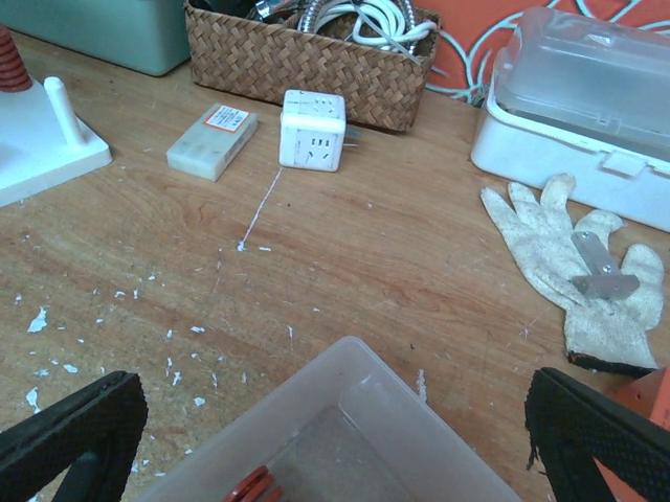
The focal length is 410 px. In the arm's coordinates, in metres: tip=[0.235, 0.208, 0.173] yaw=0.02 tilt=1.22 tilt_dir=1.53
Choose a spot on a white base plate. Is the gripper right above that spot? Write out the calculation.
White base plate: at (38, 161)
Where the gripper would land: below the image
Offset right in the image ≈ -0.230 m
Offset up in the image ≈ 0.237 m
Image right, in the arm's axes = (cos(yaw), sin(yaw)) = (cos(0.02), sin(0.02)) = (1.000, 0.020)
Image up, in the arm's axes = (-sin(yaw), cos(yaw)) = (-0.020, 1.000)
Move = offset right × image right + offset up × image up = -0.230 × (1.000, 0.020) + 0.237 × (-0.020, 1.000) = (-0.235, 0.232) m
Goal = tip + move = (0.235, 0.208) + (-0.235, 0.232) = (0.000, 0.440) m
Length of the move = √((-0.235)² + 0.232²) = 0.330 m
Lined up (within 0.02 m)? 0.330 ≥ 0.02, so no
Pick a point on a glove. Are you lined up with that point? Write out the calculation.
Glove: at (605, 332)
Where the gripper would land: below the image
Offset right in the image ≈ 0.234 m
Offset up in the image ≈ 0.125 m
Image right, in the arm's axes = (cos(yaw), sin(yaw)) = (cos(0.02), sin(0.02)) = (1.000, 0.020)
Image up, in the arm's axes = (-sin(yaw), cos(yaw)) = (-0.020, 1.000)
Move = offset right × image right + offset up × image up = 0.234 × (1.000, 0.020) + 0.125 × (-0.020, 1.000) = (0.232, 0.130) m
Goal = tip + move = (0.235, 0.208) + (0.232, 0.130) = (0.467, 0.338) m
Length of the move = √(0.232² + 0.130²) = 0.266 m
Lined up (within 0.02 m)? 0.266 ≥ 0.02, so no
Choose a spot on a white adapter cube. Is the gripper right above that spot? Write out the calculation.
White adapter cube: at (312, 115)
Where the gripper would land: below the image
Offset right in the image ≈ -0.008 m
Offset up in the image ≈ 0.290 m
Image right, in the arm's axes = (cos(yaw), sin(yaw)) = (cos(0.02), sin(0.02)) = (1.000, 0.020)
Image up, in the arm's axes = (-sin(yaw), cos(yaw)) = (-0.020, 1.000)
Move = offset right × image right + offset up × image up = -0.008 × (1.000, 0.020) + 0.290 × (-0.020, 1.000) = (-0.014, 0.290) m
Goal = tip + move = (0.235, 0.208) + (-0.014, 0.290) = (0.221, 0.498) m
Length of the move = √((-0.014)² + 0.290²) = 0.290 m
Lined up (within 0.02 m)? 0.290 ≥ 0.02, so no
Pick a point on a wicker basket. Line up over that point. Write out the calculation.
Wicker basket: at (247, 58)
Where the gripper would land: below the image
Offset right in the image ≈ -0.081 m
Offset up in the image ≈ 0.394 m
Image right, in the arm's axes = (cos(yaw), sin(yaw)) = (cos(0.02), sin(0.02)) = (1.000, 0.020)
Image up, in the arm's axes = (-sin(yaw), cos(yaw)) = (-0.020, 1.000)
Move = offset right × image right + offset up × image up = -0.081 × (1.000, 0.020) + 0.394 × (-0.020, 1.000) = (-0.089, 0.392) m
Goal = tip + move = (0.235, 0.208) + (-0.089, 0.392) = (0.146, 0.600) m
Length of the move = √((-0.089)² + 0.392²) = 0.402 m
Lined up before the move (within 0.02 m)? 0.402 ≥ 0.02, so no
